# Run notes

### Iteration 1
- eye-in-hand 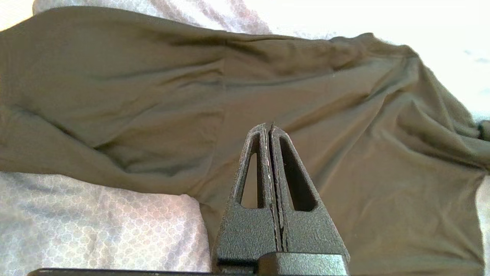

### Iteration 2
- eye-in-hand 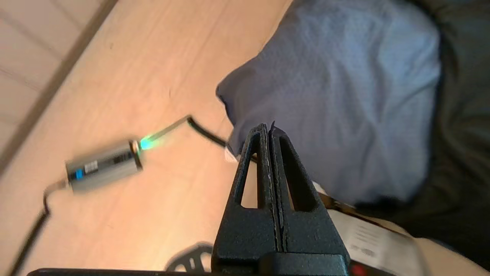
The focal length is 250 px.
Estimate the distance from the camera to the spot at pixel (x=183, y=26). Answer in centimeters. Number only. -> 92.7
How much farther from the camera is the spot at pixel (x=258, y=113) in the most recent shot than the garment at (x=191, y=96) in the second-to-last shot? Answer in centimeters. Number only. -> 13.2
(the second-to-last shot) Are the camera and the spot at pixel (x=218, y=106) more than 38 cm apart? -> No.
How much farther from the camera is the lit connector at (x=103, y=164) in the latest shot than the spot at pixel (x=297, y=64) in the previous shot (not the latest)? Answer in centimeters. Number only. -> 55.0
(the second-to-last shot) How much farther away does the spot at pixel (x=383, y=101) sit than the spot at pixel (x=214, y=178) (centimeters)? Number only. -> 9.3
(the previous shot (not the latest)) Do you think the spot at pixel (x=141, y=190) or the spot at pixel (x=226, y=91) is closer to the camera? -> spot at pixel (x=141, y=190)
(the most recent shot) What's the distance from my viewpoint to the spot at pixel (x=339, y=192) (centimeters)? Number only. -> 43.0
